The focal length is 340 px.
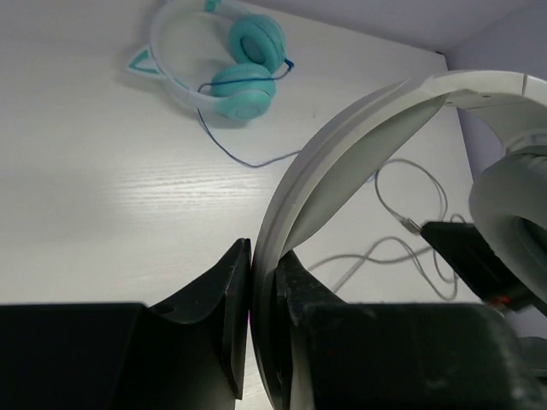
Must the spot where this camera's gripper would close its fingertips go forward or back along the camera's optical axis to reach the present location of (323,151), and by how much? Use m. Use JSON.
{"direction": "back", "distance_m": 0.042}

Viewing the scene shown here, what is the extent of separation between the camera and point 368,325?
0.104 ft

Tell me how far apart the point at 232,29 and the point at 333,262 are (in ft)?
1.261

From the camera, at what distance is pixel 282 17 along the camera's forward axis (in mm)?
579

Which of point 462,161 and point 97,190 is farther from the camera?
point 462,161

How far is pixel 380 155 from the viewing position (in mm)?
123

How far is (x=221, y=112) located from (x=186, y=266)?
210 millimetres

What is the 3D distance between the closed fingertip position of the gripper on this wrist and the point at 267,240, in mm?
38

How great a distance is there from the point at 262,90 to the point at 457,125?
1.921 ft

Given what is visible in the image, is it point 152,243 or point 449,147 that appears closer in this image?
point 152,243

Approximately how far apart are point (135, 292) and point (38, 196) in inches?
5.81

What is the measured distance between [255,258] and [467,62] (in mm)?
908

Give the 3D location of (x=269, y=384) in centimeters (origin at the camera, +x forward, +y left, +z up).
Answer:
(11.9, 0.2, -6.3)

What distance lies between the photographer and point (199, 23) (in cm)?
49.0

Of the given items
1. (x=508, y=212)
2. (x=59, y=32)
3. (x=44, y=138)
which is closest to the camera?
(x=508, y=212)

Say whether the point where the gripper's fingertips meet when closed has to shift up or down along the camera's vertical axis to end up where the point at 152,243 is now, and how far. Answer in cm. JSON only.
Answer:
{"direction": "down", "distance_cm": 2.6}

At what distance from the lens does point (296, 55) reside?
22.82 inches

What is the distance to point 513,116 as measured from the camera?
0.417ft

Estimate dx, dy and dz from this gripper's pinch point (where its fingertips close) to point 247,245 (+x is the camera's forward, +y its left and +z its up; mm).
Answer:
(-13, 6, 2)

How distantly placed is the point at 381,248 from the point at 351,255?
0.242 feet

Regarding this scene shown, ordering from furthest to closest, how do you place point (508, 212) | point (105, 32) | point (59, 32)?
point (105, 32), point (59, 32), point (508, 212)

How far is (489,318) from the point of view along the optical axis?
32 mm

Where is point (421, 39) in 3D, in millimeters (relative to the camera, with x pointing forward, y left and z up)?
(756, -333, 389)

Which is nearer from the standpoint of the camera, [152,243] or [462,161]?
[152,243]

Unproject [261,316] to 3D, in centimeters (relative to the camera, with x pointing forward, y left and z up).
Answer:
(11.4, 0.5, -3.6)

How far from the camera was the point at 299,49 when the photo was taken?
0.586m

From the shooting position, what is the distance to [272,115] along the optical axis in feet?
1.745
